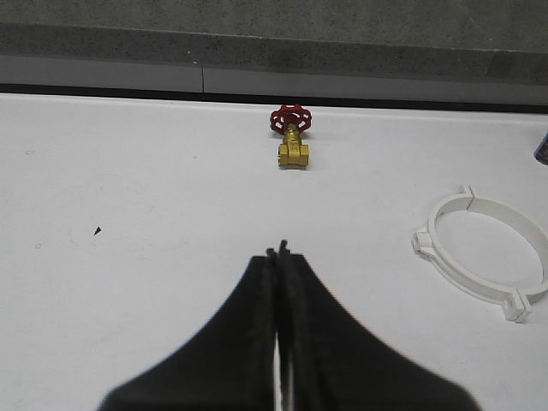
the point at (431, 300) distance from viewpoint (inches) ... 15.0
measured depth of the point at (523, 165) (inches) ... 20.9
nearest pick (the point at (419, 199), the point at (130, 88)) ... point at (419, 199)
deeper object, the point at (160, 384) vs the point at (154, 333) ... point at (154, 333)
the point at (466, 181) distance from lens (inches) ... 19.8
